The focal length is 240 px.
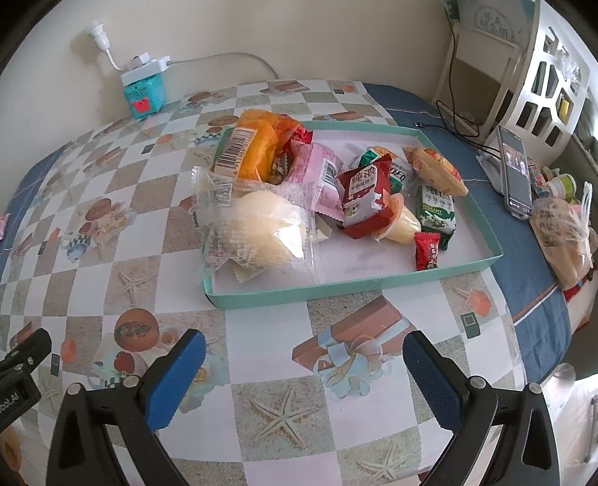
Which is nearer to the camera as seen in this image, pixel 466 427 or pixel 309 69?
pixel 466 427

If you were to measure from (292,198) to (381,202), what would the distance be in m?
0.081

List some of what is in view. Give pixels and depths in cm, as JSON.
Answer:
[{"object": "teal tray", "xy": [337, 289], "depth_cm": 17.6}, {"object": "red packet", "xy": [364, 194], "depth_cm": 20.4}, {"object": "pink packet", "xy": [317, 171], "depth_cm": 20.6}, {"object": "small red candy", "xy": [428, 252], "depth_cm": 19.6}, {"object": "orange packet", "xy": [252, 151], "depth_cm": 19.4}, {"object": "green biscuit packet", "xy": [435, 213], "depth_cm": 21.4}]

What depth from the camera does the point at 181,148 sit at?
311 mm

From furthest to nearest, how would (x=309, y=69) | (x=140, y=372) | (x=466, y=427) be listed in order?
(x=309, y=69) → (x=140, y=372) → (x=466, y=427)

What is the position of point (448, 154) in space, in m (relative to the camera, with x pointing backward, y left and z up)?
(-0.341, -0.264, 0.162)

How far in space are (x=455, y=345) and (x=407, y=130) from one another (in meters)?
0.306

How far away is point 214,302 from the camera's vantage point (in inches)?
6.58

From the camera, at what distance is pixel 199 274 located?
199mm

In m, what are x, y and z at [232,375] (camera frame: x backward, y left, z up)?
(-0.152, 0.050, -0.098)

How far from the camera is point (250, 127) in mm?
201

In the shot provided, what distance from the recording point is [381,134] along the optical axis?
0.319 metres

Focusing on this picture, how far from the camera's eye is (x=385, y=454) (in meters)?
0.115

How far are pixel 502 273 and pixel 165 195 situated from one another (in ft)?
1.390

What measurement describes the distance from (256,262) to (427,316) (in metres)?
0.153

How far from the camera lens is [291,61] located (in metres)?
0.449

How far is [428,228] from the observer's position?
0.695ft

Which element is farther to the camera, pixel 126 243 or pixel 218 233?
pixel 126 243
